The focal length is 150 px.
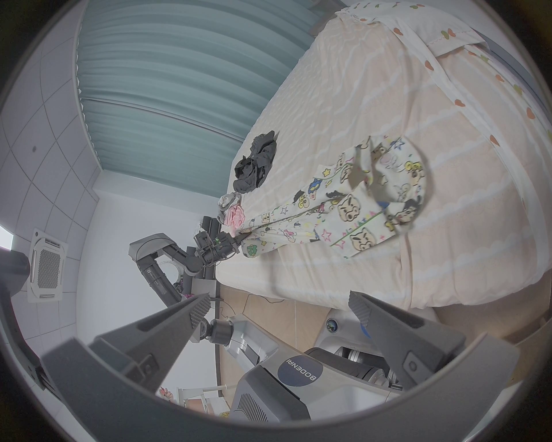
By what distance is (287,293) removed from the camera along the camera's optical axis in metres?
0.432

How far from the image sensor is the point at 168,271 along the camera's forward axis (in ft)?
7.761

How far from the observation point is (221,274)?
3.704 feet

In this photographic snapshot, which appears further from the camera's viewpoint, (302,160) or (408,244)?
(302,160)

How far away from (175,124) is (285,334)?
2.556m

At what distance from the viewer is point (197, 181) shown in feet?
8.014

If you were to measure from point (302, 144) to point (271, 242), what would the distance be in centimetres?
37.0

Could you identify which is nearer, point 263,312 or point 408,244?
point 408,244

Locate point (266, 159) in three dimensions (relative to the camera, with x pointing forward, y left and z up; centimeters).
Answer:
(69.8, 4.6, 30.1)

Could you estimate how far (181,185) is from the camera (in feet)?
8.280

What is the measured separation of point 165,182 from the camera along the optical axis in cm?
237.9

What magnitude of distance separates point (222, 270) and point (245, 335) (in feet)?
2.764

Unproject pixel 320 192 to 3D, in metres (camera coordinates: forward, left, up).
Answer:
(0.331, -0.105, 0.065)

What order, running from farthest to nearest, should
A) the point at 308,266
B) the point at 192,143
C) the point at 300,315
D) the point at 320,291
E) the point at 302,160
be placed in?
the point at 192,143, the point at 300,315, the point at 302,160, the point at 308,266, the point at 320,291

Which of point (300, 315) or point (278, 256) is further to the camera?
point (300, 315)

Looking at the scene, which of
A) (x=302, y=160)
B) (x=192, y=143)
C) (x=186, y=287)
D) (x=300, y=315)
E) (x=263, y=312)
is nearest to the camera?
(x=302, y=160)

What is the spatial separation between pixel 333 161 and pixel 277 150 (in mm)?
412

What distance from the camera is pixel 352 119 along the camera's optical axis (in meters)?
0.307

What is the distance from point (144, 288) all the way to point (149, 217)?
1.262 m

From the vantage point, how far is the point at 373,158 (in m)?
0.230

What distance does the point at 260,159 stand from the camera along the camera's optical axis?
72.7 centimetres

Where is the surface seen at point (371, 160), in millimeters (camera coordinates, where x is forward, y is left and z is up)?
(235, -177, 113)

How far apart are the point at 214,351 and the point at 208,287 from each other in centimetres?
129.4
